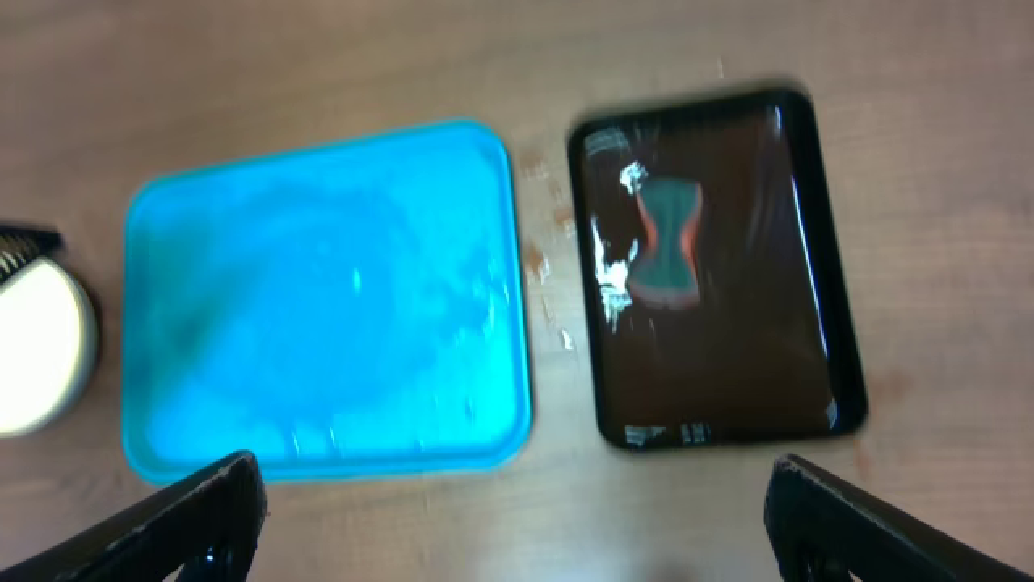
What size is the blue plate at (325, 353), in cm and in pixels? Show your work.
True size ≈ 31.3 cm
Edges: (307, 148), (330, 477)
Size in pixels = √((330 − 307)² + (477 − 148)²) = 330 px
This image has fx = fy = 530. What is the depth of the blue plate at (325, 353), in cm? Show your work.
Distance = focal length × true size ÷ size in pixels = 530 × 31.3 ÷ 330 = 50.3 cm
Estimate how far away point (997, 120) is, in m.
0.39
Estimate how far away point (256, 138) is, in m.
0.54
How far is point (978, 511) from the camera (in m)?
0.36
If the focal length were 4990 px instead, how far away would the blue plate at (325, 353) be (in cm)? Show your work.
Distance = focal length × true size ÷ size in pixels = 4990 × 31.3 ÷ 330 = 473.3 cm
